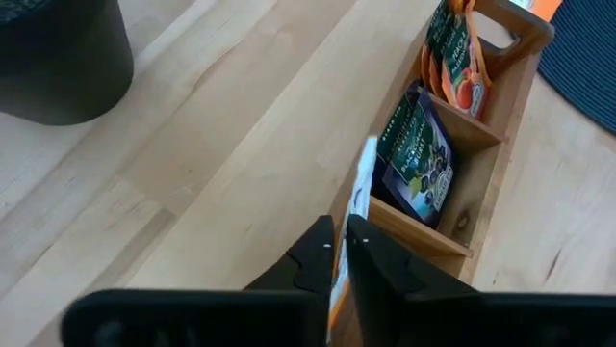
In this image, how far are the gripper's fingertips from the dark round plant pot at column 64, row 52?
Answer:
142 mm
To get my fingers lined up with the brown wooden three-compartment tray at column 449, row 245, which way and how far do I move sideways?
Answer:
right: 65 mm
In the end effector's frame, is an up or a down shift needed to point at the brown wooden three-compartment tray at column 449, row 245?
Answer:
down
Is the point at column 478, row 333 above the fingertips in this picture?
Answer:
no
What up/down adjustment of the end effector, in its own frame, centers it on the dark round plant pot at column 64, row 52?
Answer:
up: 60 mm
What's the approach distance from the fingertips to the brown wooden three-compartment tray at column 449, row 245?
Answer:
48 mm
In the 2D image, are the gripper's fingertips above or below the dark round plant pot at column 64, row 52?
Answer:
below
